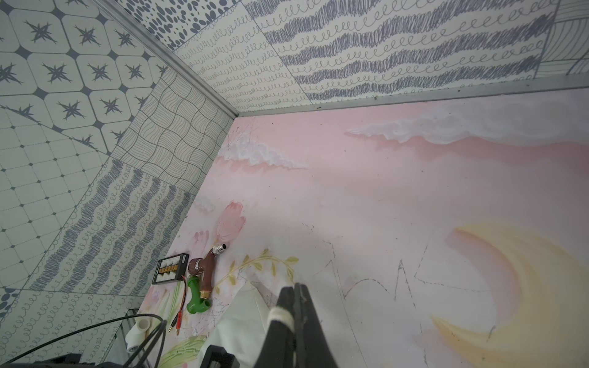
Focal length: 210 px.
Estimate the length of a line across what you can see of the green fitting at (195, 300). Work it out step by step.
Real size ≈ 8.1 cm
Endpoints: (187, 282), (201, 312)
Size in the image = sqrt((201 - 187)^2 + (312 - 282)^2) = 33 px
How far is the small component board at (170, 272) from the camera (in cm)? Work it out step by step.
Real size ≈ 7.4 cm
Endpoints: (168, 257), (172, 281)
Size in the image = sqrt((172 - 168)^2 + (281 - 257)^2) = 24 px
Distance from the camera = focal length * real size / size in the image = 210 * 7.4 / 24 = 64.8 cm
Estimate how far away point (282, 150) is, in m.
0.55
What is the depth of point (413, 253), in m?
0.29
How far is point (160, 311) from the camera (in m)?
0.57
